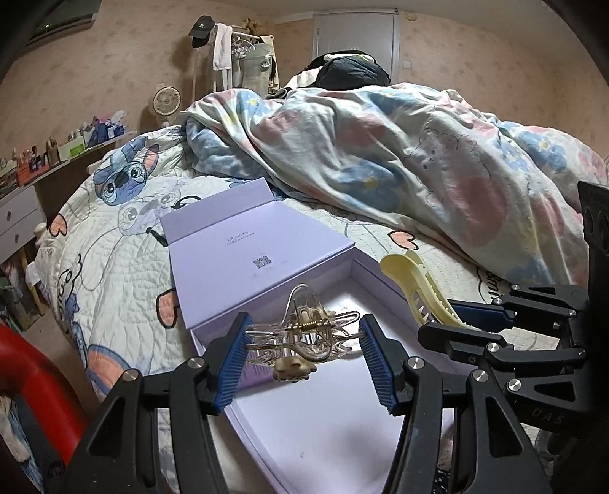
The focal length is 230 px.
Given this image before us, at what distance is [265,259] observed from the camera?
28.5 cm

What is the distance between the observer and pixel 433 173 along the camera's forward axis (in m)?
0.364

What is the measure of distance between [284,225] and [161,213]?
0.288m

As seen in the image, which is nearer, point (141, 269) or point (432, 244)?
point (141, 269)

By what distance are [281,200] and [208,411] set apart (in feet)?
1.568

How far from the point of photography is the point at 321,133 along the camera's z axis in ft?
1.530

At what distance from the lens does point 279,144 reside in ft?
1.668

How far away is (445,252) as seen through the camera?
36.9cm

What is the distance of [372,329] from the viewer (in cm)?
10.1

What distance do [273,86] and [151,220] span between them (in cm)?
162.7

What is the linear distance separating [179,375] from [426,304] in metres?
0.133

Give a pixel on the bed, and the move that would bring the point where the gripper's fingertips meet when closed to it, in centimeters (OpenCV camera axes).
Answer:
(115,266), offset (-32.9, -1.9, 18.0)

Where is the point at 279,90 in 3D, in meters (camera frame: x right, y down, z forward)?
(-0.095, -0.667, 0.758)

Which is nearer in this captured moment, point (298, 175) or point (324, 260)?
point (324, 260)

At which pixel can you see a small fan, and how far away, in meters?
[166, 100], 1.155 meters

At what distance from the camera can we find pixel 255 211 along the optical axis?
42.1cm

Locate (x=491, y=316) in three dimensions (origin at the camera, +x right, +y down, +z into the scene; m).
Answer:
(0.118, 0.037, 0.108)

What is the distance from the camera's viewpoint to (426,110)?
35.2 centimetres

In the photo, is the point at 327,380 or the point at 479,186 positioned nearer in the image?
the point at 327,380

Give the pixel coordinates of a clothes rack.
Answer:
(231, 53)
